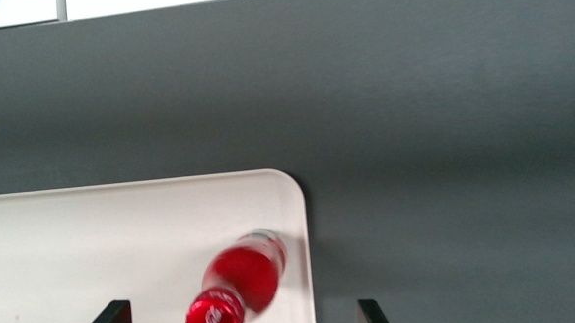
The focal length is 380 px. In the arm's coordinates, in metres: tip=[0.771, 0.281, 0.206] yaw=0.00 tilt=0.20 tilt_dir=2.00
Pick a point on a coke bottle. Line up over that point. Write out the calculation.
Coke bottle: pixel (241, 285)
Spot straight below the gripper: (263, 264)
Gap right in the image: about -0.011 m
Gap up in the image: about -0.007 m
Image right, in the arm's axes = (cos(yaw), sin(yaw)) = (cos(0.00), sin(0.00)) = (1.000, 0.000)
Image up, in the arm's axes = (-sin(yaw), cos(yaw)) = (0.000, 1.000)
Move = gap right * image right + gap up * image up = -0.011 * (1.000, 0.000) + (-0.007) * (0.000, 1.000) = (-0.011, -0.007) m
Goal = tip + move = (0.771, 0.281) + (-0.011, -0.007) = (0.760, 0.274) m
Distance to move = sqrt((-0.011)^2 + (-0.007)^2) = 0.013 m
Lined up before the move (within 0.02 m)? 0.013 < 0.02, so yes
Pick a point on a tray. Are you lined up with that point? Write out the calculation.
Tray: pixel (63, 266)
Spot straight below the gripper: (263, 264)
Gap right in the image: about -0.216 m
Gap up in the image: about -0.022 m
Image right, in the arm's axes = (cos(yaw), sin(yaw)) = (cos(0.00), sin(0.00)) = (1.000, 0.000)
Image up, in the arm's axes = (-sin(yaw), cos(yaw)) = (0.000, 1.000)
Move = gap right * image right + gap up * image up = -0.216 * (1.000, 0.000) + (-0.022) * (0.000, 1.000) = (-0.216, -0.022) m
Goal = tip + move = (0.771, 0.281) + (-0.216, -0.022) = (0.555, 0.259) m
Distance to move = sqrt((-0.216)^2 + (-0.022)^2) = 0.217 m
Lined up (within 0.02 m)? 0.217 >= 0.02, so no
